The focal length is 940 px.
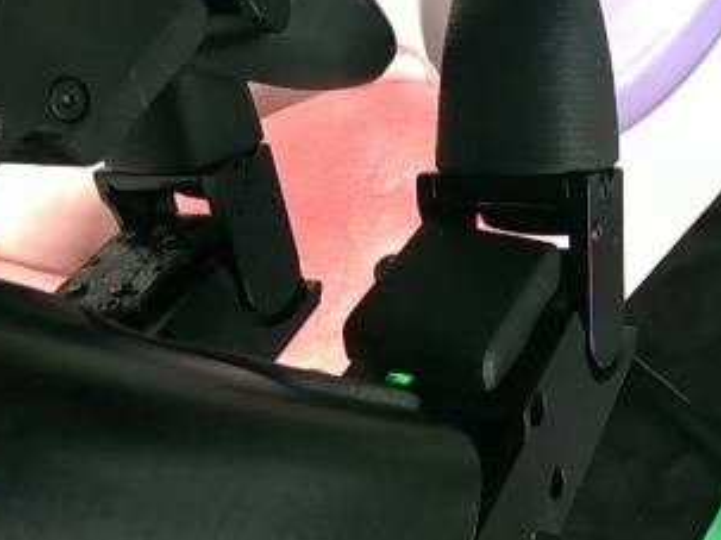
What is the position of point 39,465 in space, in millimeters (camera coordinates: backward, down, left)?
(-62, 12, 19)

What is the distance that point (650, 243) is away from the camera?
0.53m

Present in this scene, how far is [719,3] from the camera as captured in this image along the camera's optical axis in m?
0.43

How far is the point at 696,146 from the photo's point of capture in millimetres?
510

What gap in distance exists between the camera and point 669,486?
78.1 cm

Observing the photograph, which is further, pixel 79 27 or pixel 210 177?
pixel 210 177

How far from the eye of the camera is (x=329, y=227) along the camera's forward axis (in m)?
0.32

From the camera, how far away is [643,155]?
466 millimetres

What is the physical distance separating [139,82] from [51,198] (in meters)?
0.16

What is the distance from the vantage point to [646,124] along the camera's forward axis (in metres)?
0.45

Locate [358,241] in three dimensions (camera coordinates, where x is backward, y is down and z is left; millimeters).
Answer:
(-334, -10, 0)

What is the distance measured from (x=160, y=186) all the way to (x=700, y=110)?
0.42 meters

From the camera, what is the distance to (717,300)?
2.698 ft

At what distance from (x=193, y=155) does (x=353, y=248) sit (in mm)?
208

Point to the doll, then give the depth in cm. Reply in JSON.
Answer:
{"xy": [334, 205], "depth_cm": 31.6}

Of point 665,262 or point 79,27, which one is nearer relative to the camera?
point 79,27
